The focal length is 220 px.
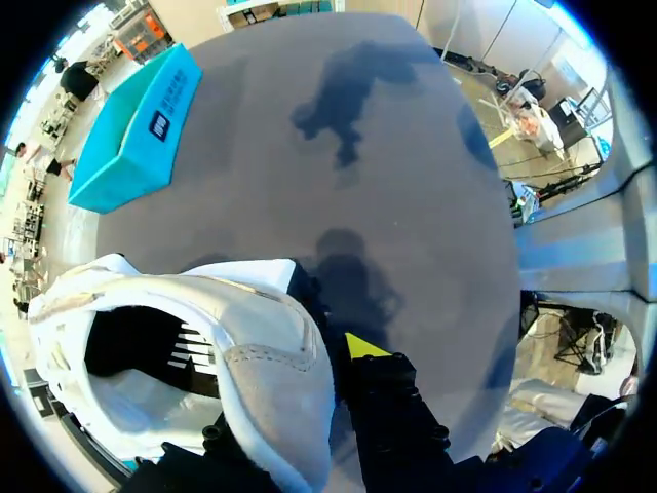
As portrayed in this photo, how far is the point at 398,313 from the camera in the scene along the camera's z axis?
11.37 inches

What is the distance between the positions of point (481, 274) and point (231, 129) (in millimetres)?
512

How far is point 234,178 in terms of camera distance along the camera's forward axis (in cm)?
32.4

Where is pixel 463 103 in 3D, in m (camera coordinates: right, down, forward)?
(0.302, -0.328, 0.323)

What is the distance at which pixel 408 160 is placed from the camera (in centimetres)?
31.2

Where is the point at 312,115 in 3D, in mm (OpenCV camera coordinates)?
(-25, -241, 330)

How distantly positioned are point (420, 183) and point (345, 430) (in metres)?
0.421

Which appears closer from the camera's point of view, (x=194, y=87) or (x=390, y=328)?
(x=390, y=328)

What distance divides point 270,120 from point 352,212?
0.230 m

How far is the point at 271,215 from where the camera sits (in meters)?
0.313

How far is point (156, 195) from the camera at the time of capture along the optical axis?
33.3 centimetres

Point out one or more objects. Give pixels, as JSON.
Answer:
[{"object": "white shoe", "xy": [206, 359]}]

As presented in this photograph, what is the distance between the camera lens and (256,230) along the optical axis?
312mm

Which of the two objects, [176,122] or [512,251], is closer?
[512,251]

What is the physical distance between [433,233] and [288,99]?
35.6 centimetres

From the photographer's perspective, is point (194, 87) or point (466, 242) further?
point (194, 87)

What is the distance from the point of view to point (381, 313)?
0.290 meters

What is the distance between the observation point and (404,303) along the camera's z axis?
290 millimetres
